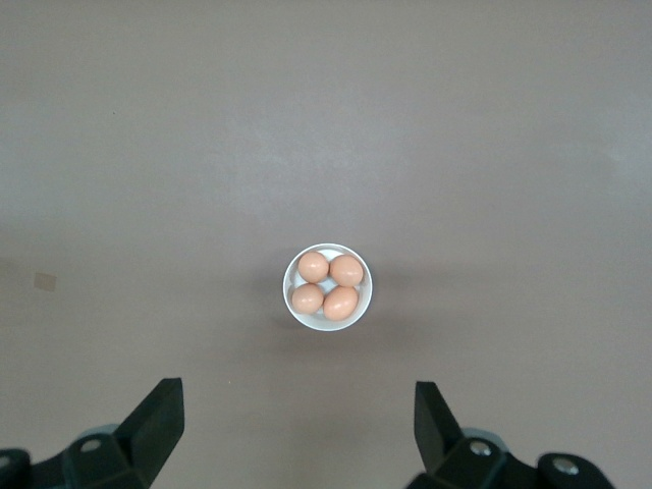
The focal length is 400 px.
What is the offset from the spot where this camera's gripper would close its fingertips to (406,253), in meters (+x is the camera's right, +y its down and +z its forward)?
(0.125, -0.049, 0.411)

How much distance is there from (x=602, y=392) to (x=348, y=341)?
1.322ft

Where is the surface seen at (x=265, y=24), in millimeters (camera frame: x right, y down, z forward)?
(-87, -304, 539)

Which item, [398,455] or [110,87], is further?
[398,455]

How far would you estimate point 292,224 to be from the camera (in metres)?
0.566

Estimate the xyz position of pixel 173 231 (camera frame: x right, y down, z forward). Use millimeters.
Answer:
(-222, -21, 563)

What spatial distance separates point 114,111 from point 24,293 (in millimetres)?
294

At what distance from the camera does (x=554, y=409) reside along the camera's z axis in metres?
0.604

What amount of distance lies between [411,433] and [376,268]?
0.263 metres

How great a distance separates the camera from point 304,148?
0.556 meters

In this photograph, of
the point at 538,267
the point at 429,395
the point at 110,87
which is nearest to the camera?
the point at 429,395

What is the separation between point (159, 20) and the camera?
21.04 inches

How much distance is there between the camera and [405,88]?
0.551 metres

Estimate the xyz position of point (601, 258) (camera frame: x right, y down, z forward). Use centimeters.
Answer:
(40.8, 1.8, 58.3)

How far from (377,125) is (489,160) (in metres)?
0.169

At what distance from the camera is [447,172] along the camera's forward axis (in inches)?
22.23

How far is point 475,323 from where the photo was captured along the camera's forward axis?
0.588 metres

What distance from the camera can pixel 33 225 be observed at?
557mm

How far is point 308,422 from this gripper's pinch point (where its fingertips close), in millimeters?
481

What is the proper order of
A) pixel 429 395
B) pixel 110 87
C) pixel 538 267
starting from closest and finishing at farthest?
pixel 429 395 → pixel 110 87 → pixel 538 267

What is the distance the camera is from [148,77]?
21.31 inches

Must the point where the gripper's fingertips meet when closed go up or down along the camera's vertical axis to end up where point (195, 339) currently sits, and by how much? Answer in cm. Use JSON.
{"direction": "down", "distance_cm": 7.8}

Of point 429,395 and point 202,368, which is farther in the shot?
point 202,368

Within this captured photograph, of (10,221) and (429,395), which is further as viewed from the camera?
(10,221)

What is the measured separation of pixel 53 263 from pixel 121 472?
581mm

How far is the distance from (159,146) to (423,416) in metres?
0.535

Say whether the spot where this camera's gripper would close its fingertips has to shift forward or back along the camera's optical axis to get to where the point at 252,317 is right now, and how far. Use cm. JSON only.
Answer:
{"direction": "forward", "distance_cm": 41.4}
